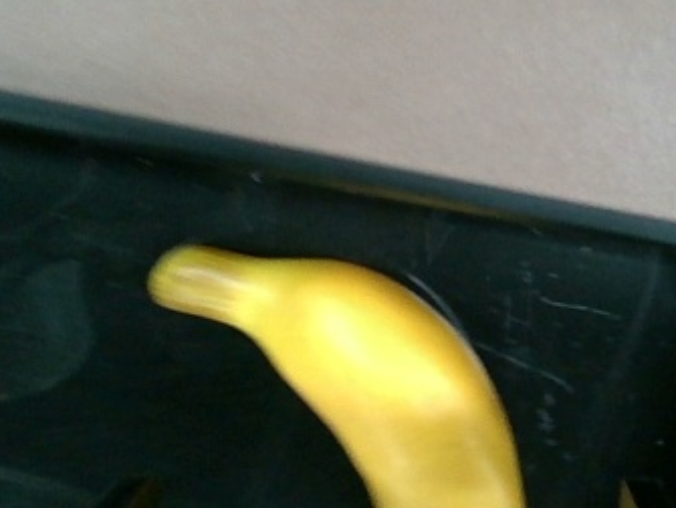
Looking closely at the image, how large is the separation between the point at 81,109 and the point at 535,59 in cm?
11.8

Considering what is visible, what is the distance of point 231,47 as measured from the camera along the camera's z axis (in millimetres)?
204

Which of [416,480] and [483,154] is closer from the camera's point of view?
[416,480]

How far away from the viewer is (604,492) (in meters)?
0.216

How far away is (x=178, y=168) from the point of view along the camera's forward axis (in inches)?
8.19

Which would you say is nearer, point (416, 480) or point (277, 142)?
point (416, 480)

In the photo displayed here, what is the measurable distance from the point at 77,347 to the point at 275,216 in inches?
2.49

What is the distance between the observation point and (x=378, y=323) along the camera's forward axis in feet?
0.588

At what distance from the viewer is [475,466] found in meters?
0.178

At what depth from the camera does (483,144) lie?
20.6 centimetres

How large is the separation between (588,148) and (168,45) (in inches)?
4.46

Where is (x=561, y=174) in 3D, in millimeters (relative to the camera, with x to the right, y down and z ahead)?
(61, -22, 206)

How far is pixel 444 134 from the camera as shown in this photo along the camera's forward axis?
0.675 feet

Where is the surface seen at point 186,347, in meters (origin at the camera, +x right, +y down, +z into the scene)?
(-0.040, 0.025, 0.216)

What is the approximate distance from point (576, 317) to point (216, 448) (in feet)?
0.343

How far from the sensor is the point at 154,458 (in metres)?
0.222

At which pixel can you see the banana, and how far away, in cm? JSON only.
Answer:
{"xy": [432, 482], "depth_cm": 17.9}

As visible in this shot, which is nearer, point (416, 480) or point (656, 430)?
point (416, 480)
